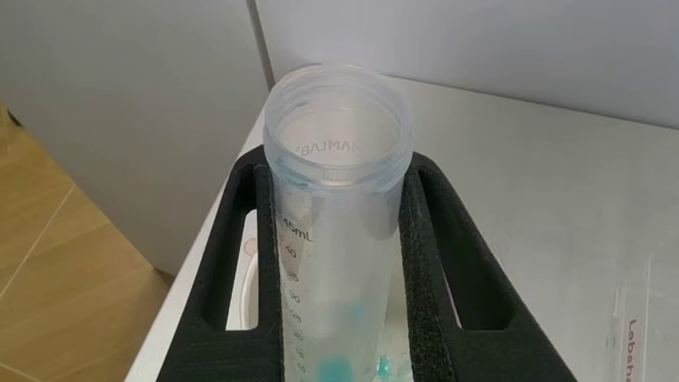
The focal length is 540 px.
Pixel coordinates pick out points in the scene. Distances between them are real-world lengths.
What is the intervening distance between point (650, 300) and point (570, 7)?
13.7 centimetres

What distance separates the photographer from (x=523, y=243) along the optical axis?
0.281m

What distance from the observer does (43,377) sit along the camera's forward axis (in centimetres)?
105.1

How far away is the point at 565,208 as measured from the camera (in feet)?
0.940

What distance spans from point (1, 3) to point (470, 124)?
0.431 metres

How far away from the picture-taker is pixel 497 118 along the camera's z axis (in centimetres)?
31.9

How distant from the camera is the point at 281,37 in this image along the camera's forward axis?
344mm

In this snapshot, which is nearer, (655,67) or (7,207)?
(655,67)

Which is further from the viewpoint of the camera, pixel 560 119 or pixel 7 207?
pixel 7 207

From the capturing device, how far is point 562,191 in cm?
29.1

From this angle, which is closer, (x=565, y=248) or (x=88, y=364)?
(x=565, y=248)

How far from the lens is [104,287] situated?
1.142m

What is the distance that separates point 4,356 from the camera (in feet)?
3.546

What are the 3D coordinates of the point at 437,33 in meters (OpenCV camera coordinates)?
(0.053, -0.085, 0.297)

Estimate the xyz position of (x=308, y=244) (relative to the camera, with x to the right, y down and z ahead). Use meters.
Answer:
(-0.007, 0.012, 0.122)

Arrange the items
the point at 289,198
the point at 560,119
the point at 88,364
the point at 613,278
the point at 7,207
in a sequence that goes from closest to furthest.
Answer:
the point at 289,198, the point at 613,278, the point at 560,119, the point at 88,364, the point at 7,207

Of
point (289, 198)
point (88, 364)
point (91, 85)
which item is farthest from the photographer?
point (88, 364)

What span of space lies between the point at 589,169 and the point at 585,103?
39mm

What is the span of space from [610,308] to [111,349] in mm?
1043

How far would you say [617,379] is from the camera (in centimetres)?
23.8

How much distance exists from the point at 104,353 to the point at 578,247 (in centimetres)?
103.8

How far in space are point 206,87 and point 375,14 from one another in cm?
19.4

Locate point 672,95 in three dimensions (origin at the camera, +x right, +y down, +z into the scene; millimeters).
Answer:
(165, -48, 283)
